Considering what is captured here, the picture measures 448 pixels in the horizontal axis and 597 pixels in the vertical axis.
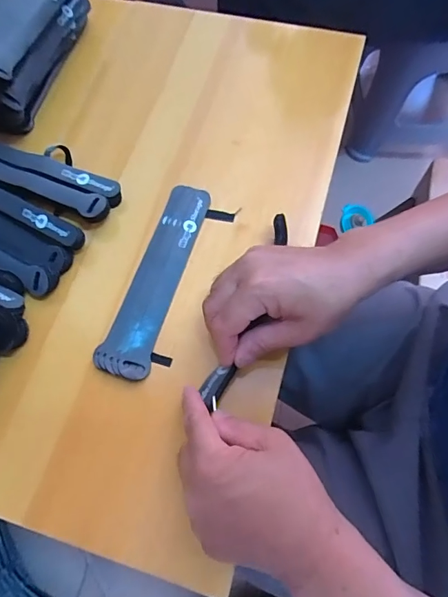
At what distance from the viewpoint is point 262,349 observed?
0.344m

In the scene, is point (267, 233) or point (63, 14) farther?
point (63, 14)

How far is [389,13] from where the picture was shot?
2.465 ft

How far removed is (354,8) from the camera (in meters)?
0.745

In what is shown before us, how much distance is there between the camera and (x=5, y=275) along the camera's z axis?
1.267 feet

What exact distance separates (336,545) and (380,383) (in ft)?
0.767

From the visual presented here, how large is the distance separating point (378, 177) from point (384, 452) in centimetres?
81.4

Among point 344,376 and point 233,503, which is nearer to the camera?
point 233,503

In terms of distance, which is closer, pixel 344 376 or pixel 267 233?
pixel 267 233

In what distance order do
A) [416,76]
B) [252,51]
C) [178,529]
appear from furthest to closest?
1. [416,76]
2. [252,51]
3. [178,529]

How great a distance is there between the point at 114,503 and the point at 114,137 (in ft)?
1.249

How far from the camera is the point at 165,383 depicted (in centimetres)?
36.9

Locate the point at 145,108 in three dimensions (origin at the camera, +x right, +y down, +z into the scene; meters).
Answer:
(-0.094, -0.225, 0.511)

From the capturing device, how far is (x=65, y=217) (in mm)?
434

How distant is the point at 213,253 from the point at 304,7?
56.8 cm

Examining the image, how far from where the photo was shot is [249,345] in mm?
341

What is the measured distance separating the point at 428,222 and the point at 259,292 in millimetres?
147

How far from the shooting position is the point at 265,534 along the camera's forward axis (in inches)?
9.98

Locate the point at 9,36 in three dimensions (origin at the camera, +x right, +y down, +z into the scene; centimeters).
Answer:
(-21.3, -26.1, 42.6)

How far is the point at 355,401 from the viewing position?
0.483 m

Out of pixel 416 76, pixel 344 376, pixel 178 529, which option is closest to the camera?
pixel 178 529

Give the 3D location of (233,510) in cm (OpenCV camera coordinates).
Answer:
(0.6, 13.1, 26.2)

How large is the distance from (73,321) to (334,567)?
285 mm
